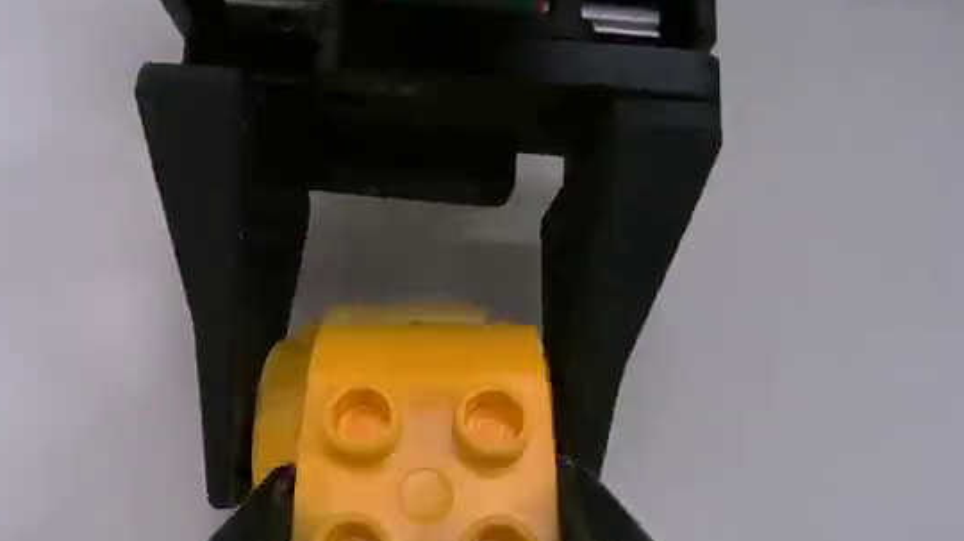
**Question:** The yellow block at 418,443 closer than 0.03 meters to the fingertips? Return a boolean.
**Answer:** true

